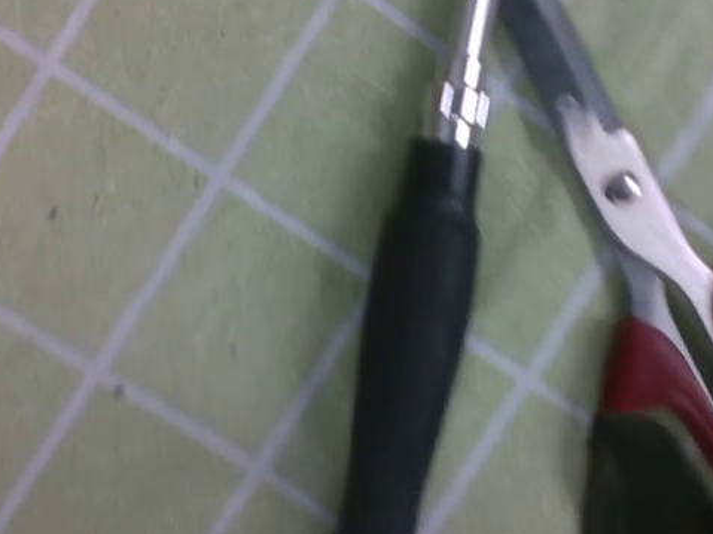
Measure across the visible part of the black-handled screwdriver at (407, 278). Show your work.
Physical size ≈ 2.1 cm
Edges: (372, 272), (473, 290)
Size in pixels = √((473 - 372)² + (290 - 272)²) = 103 px
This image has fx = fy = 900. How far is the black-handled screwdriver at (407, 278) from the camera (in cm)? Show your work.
Distance = focal length · physical size / size in pixels = 900 · 2.1 / 103 = 18.3 cm
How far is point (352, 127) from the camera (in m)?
0.190
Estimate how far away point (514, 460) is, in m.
0.201
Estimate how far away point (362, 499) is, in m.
0.190
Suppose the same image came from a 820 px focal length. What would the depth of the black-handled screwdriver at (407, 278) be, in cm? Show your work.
Distance = focal length · physical size / size in pixels = 820 · 2.1 / 103 = 16.7 cm
